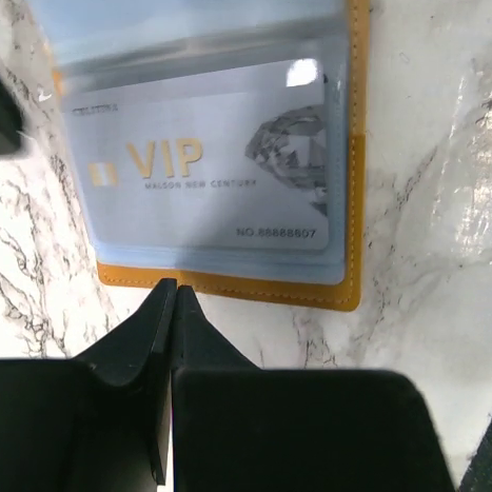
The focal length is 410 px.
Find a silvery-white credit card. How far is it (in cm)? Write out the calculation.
Position in the image: (201, 160)
Edge pixels: (191, 76), (207, 248)
Apparent size = √((207 - 191)² + (248 - 76)²) = 173 px
Real size ≈ 5.4 cm
Distance = focal length · real size / apparent size = 410 · 5.4 / 173 = 12.8 cm
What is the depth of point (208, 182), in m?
0.13
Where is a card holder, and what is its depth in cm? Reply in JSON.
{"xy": [215, 133], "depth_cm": 12.0}
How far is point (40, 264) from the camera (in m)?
0.20
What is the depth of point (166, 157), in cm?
13.0
